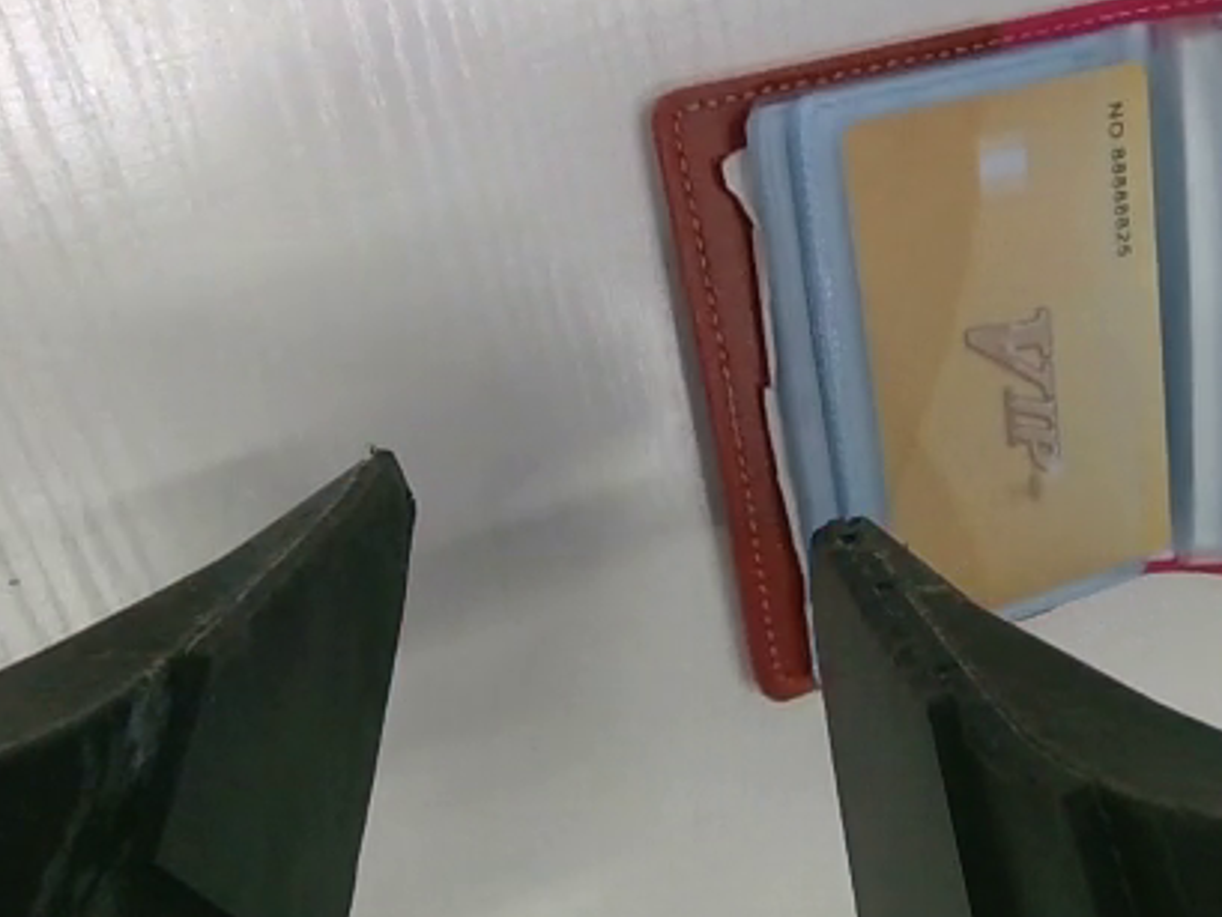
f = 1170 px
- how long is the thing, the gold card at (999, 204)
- 0.084 m
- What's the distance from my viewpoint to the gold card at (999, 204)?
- 0.182 m
